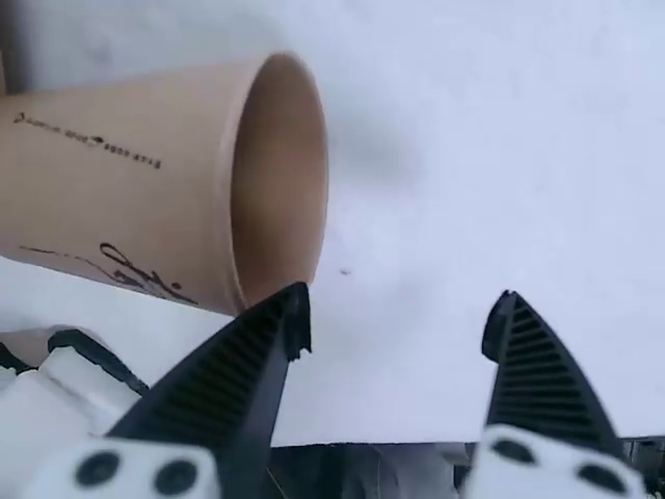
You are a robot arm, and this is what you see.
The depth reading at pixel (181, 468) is 7.5 cm.
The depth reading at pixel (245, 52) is 17.0 cm.
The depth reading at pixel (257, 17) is 16.2 cm.
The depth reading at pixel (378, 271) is 21.3 cm.
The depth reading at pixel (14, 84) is 19.2 cm.
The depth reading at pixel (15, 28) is 17.9 cm.
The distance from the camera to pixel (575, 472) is 7.4 cm.
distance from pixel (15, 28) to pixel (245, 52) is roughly 9.3 cm
